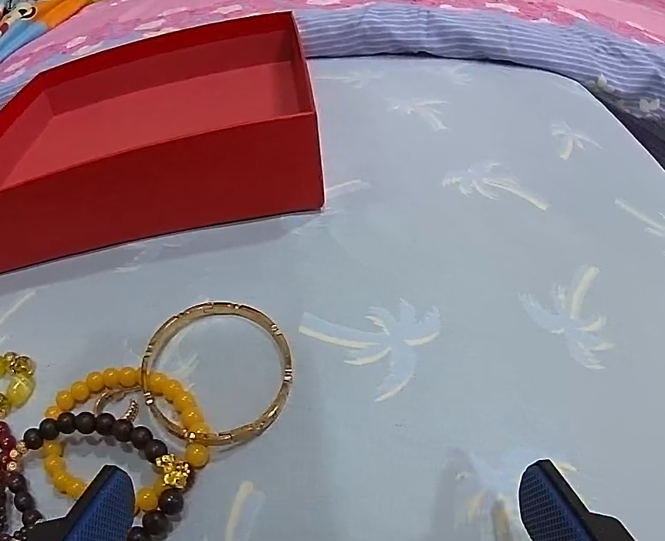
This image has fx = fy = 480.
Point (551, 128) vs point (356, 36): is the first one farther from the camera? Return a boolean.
False
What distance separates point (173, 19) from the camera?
Roughly 18.6 inches.
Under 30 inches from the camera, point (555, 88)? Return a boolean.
True
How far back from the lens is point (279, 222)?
Roughly 8.9 inches.
